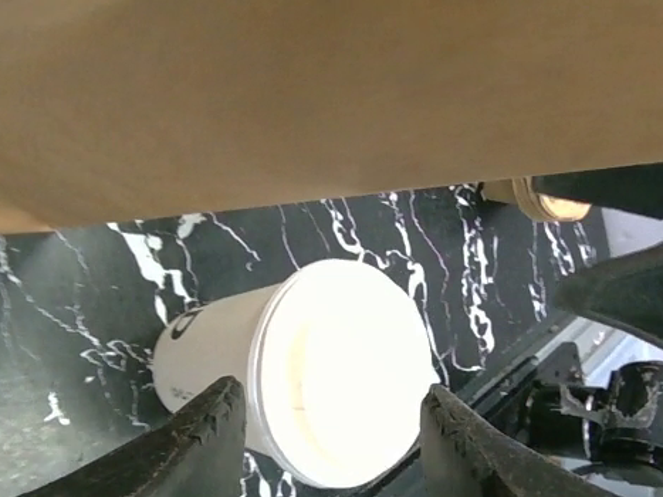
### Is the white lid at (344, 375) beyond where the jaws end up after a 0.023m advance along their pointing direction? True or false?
True.

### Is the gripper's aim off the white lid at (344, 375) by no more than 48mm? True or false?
False.

